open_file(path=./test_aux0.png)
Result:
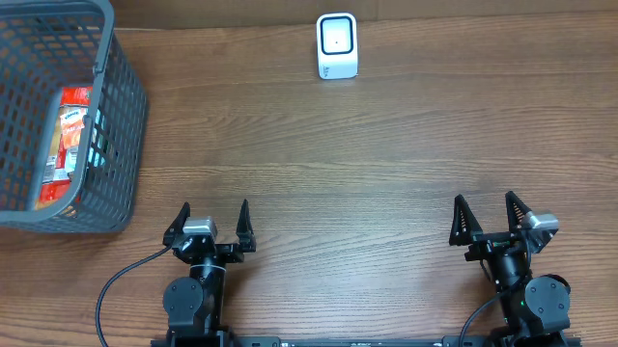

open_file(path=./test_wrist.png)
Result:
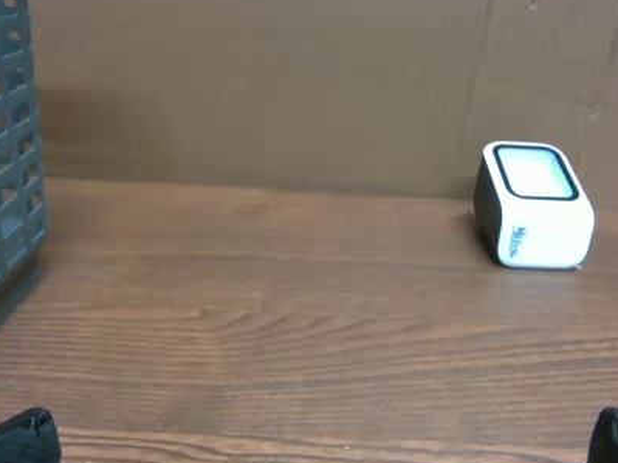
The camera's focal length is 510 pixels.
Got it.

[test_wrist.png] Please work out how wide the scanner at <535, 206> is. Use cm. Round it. 11 centimetres
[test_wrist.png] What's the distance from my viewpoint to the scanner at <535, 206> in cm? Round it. 46 centimetres
